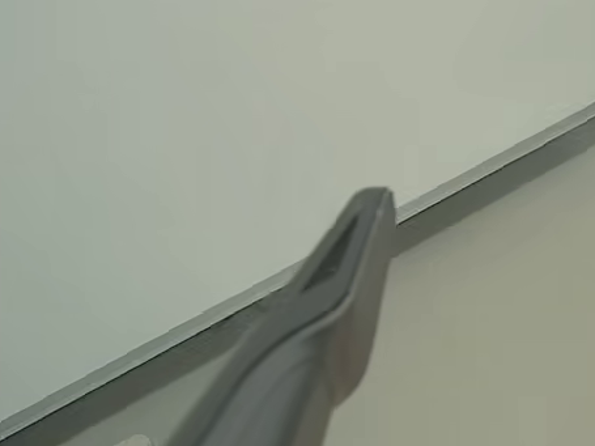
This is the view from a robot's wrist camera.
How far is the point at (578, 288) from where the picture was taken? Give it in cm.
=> Estimated at 63 cm.
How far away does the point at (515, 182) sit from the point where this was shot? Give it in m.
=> Maybe 0.79 m.
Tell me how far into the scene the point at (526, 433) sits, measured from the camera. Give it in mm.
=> Its depth is about 557 mm.
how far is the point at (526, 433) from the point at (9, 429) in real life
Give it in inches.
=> About 20 in apart.
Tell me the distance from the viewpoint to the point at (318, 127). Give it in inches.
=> I'd say 26 in.
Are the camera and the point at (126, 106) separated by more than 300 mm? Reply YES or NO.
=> YES
